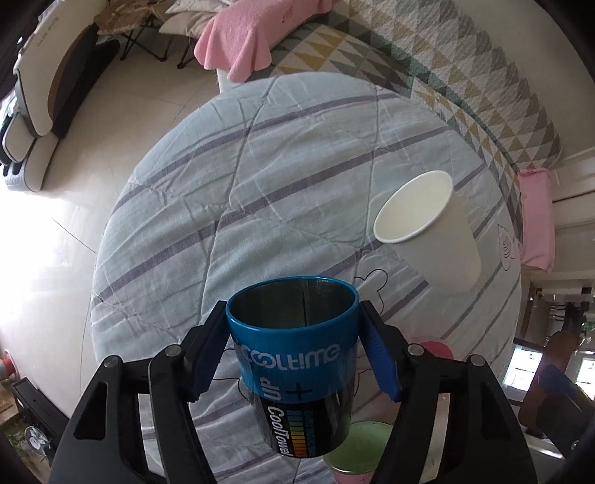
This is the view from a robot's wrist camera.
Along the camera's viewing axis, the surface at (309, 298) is 124 millimeters out.
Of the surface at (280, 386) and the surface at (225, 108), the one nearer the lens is the surface at (280, 386).
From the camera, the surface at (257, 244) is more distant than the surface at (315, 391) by 70 millimeters.
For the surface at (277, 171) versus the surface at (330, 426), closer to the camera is the surface at (330, 426).
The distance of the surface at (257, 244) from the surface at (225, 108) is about 119 millimeters.
